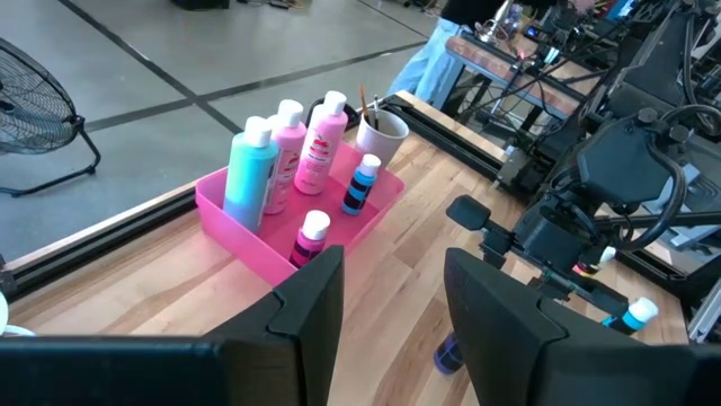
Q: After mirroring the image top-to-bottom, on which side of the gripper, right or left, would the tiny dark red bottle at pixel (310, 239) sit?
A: left
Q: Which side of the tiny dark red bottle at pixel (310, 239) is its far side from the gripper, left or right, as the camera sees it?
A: left
